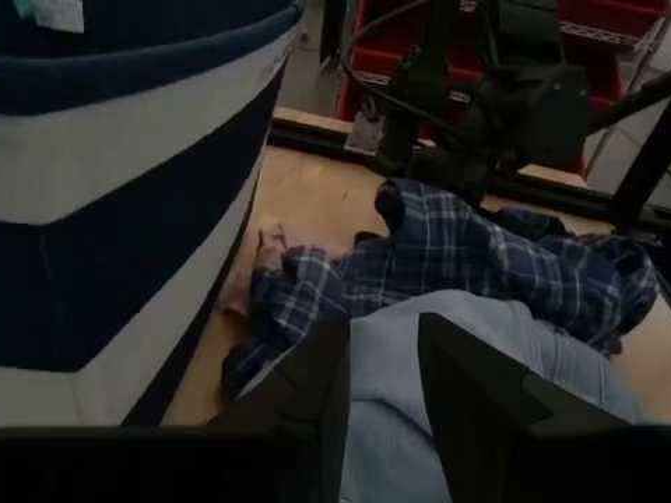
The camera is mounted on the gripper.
The side offset from the fingertips to the garment @ (582, 277) works out to 0.158 metres right.
The forward distance from the fingertips along the gripper's pointing direction to the garment @ (582, 277) is 0.199 metres.
